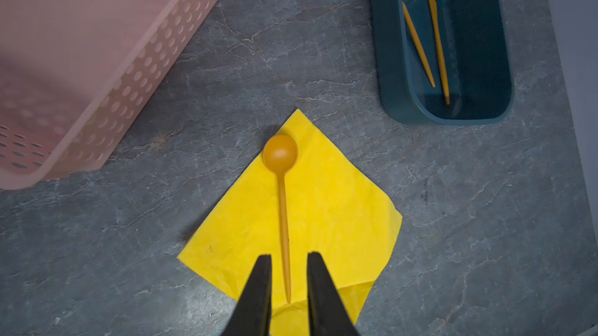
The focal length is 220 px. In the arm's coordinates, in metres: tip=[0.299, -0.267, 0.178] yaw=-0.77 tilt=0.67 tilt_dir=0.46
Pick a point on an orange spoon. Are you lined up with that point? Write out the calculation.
Orange spoon: pixel (283, 214)
Where the gripper would land if it went straight down: (283, 270)
Gap right in the picture ≈ 0.042 m
Gap up in the picture ≈ -0.001 m
Picture right, in the arm's axes = (cos(yaw), sin(yaw)) = (cos(-0.77), sin(-0.77)) = (0.718, -0.696)
Picture up, in the arm's axes = (-sin(yaw), cos(yaw)) = (0.696, 0.718)
Move = gap right * picture right + gap up * picture up = 0.042 * (0.718, -0.696) + (-0.001) * (0.696, 0.718) = (0.029, -0.030) m
New position = tip + move = (0.299, -0.267) + (0.029, -0.030) = (0.328, -0.297) m
Length of the move = sqrt(0.029^2 + (-0.030)^2) = 0.042 m
Lined up (within 0.02 m)? 0.042 >= 0.02, so no
